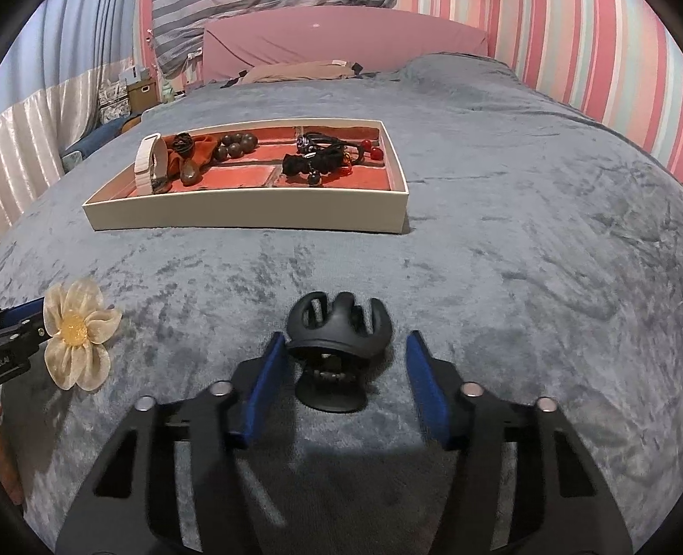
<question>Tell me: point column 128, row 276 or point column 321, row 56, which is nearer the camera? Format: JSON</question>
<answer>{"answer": "point column 128, row 276"}</answer>
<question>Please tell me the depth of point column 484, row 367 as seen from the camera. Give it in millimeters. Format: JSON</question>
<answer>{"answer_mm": 123}</answer>
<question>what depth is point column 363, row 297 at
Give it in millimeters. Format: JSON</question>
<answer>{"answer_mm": 156}</answer>
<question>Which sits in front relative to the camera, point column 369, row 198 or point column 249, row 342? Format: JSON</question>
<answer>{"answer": "point column 249, row 342"}</answer>
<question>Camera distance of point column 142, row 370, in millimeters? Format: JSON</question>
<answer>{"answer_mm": 111}</answer>
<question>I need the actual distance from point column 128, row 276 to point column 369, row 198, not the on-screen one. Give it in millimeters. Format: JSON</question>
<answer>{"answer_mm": 188}</answer>
